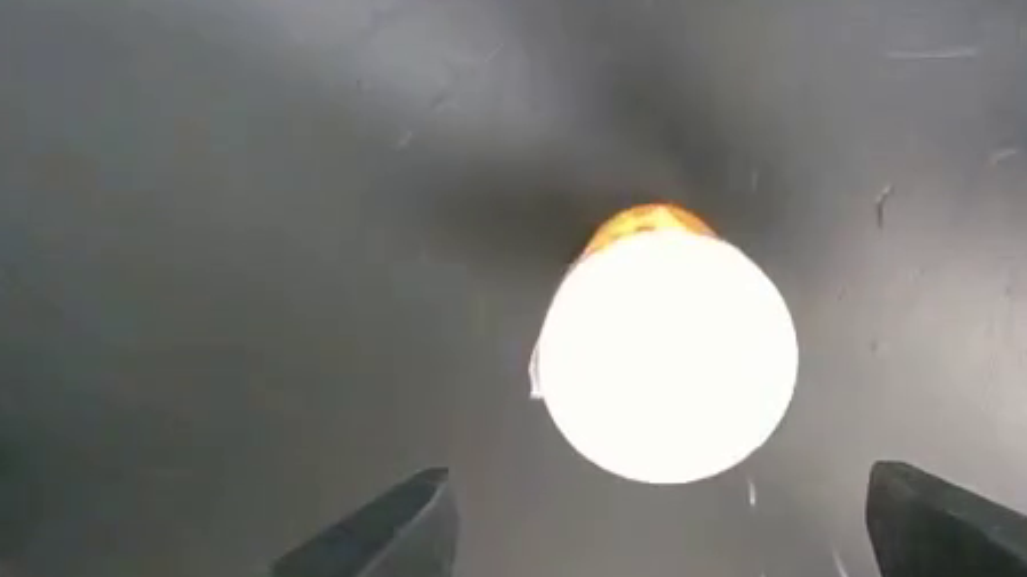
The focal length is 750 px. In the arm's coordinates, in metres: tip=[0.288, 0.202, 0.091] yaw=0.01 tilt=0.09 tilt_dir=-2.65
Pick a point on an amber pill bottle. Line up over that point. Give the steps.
Amber pill bottle: at (669, 353)
Going straight down, the gripper lands at: (680, 434)
Gap right in the picture ~ -0.003 m
Gap up in the picture ~ 0.014 m
Picture right, in the arm's axes = (cos(yaw), sin(yaw)) = (cos(0.01), sin(0.01)) = (1.000, 0.010)
Picture up, in the arm's axes = (-sin(yaw), cos(yaw)) = (-0.010, 1.000)
Move = gap right * picture right + gap up * picture up = -0.003 * (1.000, 0.010) + 0.014 * (-0.010, 1.000) = (-0.003, 0.014) m
Goal = tip + move = (0.288, 0.202) + (-0.003, 0.014) = (0.285, 0.216) m
Length of the move = sqrt((-0.003)**2 + 0.014**2) = 0.014 m
Lined up before moving (within 0.02 m)? 0.014 < 0.02, so yes
